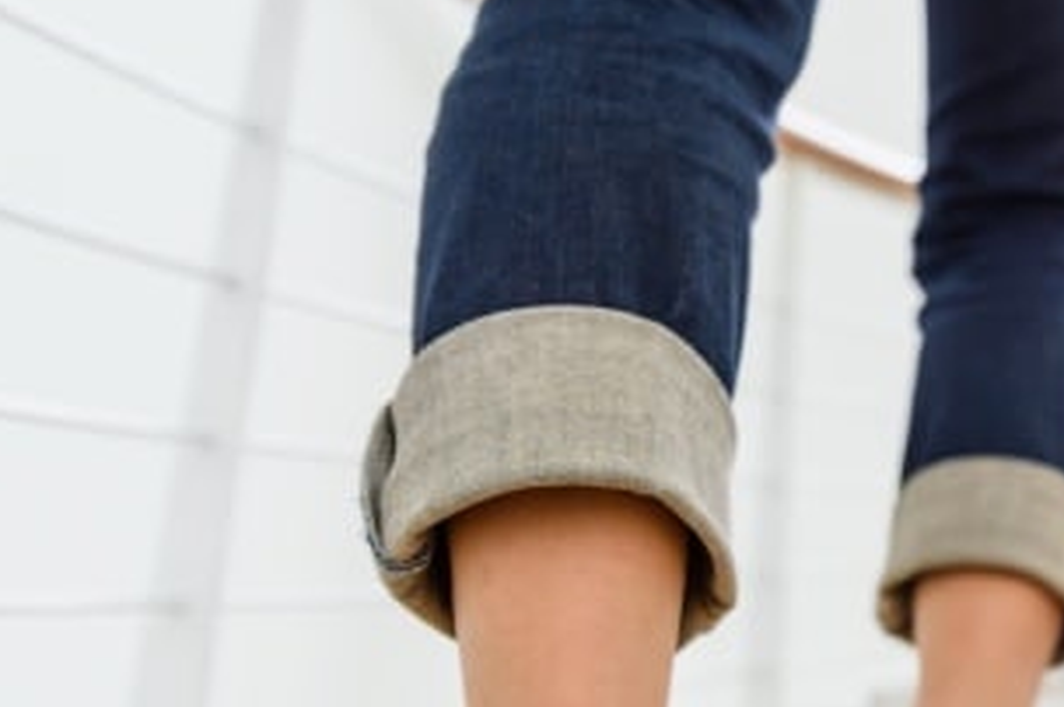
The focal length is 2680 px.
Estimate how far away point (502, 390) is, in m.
1.002
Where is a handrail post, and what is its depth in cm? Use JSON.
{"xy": [204, 477], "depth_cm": 191.6}
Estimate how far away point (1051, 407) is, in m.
1.463
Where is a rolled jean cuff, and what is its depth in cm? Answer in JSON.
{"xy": [551, 442], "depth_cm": 99.6}
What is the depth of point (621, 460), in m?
1.004
